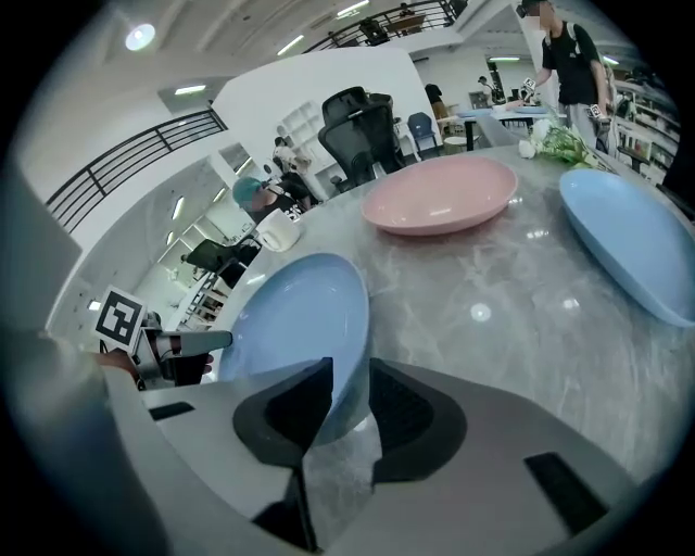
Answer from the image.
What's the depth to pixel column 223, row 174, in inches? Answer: Seen from the camera, pixel column 223, row 174 lies at a depth of 104.8 inches.
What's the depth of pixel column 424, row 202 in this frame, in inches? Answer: In camera coordinates, pixel column 424, row 202 has a depth of 10.2 inches.
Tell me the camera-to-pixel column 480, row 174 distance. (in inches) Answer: Pixel column 480, row 174 appears at a camera distance of 8.2 inches.
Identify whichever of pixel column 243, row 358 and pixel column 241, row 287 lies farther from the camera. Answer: Of pixel column 243, row 358 and pixel column 241, row 287, the one with the larger depth is pixel column 241, row 287.
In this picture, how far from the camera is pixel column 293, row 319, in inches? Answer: The estimated depth of pixel column 293, row 319 from the camera is 7.6 inches.
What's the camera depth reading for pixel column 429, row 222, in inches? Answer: Pixel column 429, row 222 appears at a camera distance of 8.6 inches.
